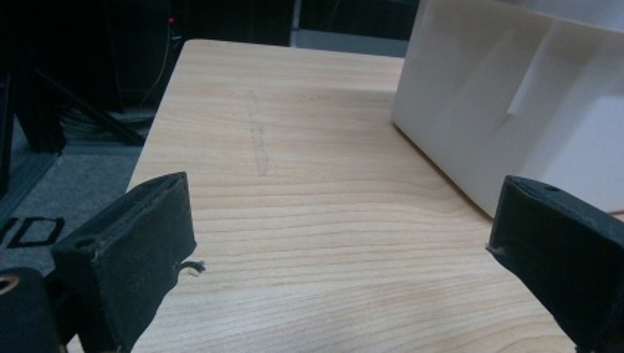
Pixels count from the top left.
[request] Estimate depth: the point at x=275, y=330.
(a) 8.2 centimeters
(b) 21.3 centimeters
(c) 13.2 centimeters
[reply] c
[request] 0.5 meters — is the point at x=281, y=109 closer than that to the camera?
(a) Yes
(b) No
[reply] a
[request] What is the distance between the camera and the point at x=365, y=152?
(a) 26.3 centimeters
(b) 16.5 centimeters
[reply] a
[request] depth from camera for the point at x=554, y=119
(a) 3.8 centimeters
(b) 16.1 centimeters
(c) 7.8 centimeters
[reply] b
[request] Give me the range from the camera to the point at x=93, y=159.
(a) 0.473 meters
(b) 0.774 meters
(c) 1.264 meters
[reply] c
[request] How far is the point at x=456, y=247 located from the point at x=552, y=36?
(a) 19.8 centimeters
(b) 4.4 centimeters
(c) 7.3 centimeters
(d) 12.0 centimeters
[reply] d
